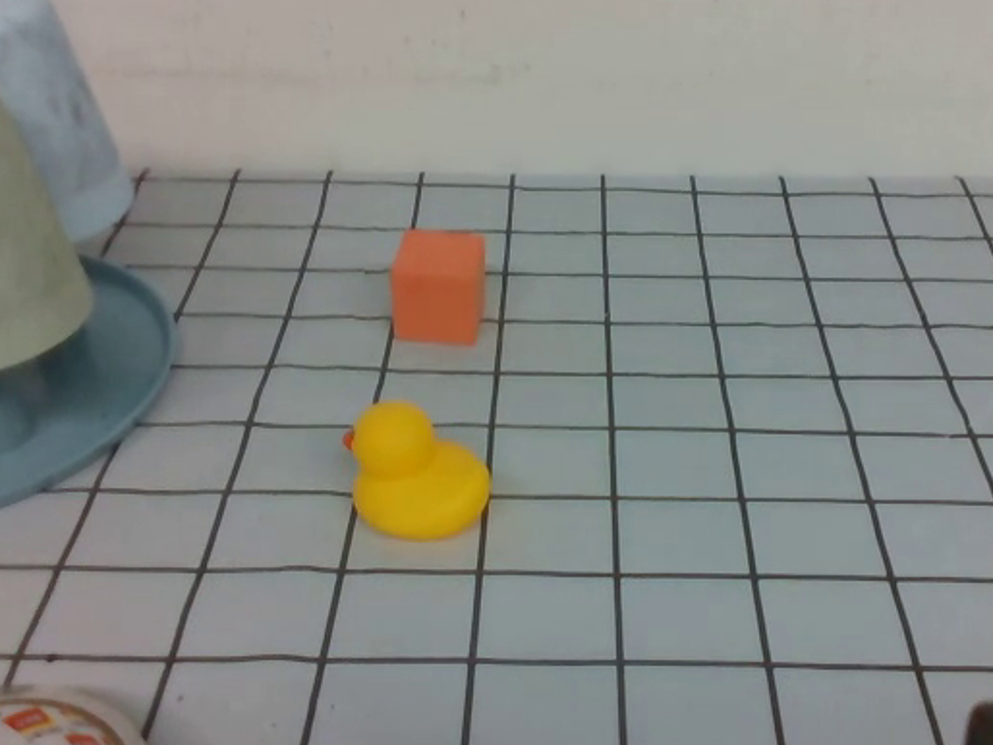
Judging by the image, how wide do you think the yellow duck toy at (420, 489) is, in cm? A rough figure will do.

5 cm

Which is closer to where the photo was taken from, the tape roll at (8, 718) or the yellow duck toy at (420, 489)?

the tape roll

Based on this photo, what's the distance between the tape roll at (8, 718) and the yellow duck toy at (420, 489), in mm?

145 mm

